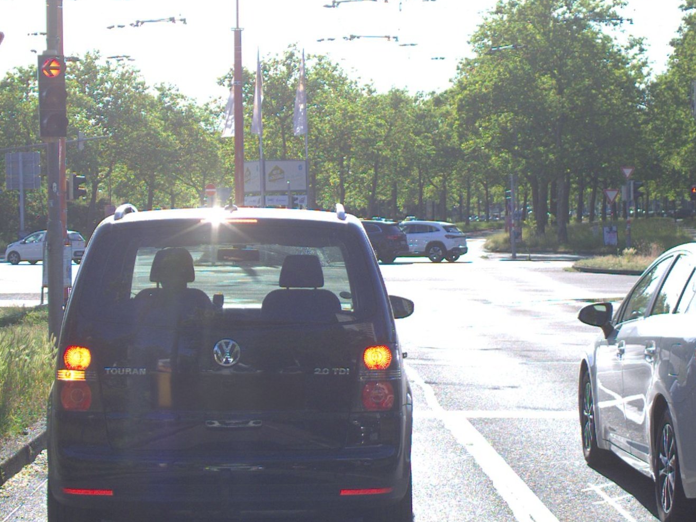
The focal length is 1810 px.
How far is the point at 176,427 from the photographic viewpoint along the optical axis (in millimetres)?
7999

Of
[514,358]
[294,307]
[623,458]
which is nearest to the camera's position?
[294,307]

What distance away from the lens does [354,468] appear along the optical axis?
26.2ft

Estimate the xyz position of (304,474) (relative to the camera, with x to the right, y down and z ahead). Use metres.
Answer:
(-0.19, 0.93, 7.98)

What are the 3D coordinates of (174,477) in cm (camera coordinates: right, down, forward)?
(-76, 94, 793)

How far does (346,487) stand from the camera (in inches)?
311

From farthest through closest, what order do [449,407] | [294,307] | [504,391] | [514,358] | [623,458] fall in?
[514,358] → [504,391] → [449,407] → [623,458] → [294,307]

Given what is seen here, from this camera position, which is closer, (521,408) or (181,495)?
(181,495)

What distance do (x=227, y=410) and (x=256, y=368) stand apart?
24 cm

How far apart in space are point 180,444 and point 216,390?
0.29 m

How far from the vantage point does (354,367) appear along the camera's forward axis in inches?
315

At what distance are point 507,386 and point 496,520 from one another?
8.51 metres

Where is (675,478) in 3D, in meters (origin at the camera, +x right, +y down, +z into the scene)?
(1.66, 1.10, 9.27)

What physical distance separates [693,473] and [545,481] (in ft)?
8.17

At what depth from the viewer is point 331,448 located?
8.04m

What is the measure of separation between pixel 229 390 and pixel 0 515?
220 cm

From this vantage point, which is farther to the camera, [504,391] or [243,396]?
[504,391]

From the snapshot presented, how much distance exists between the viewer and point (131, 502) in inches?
307

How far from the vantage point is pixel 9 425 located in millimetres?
12090

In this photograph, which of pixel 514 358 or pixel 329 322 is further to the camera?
pixel 514 358

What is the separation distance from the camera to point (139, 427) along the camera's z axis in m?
8.06

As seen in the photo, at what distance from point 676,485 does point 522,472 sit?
2.30m

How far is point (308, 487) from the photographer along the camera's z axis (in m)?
7.94
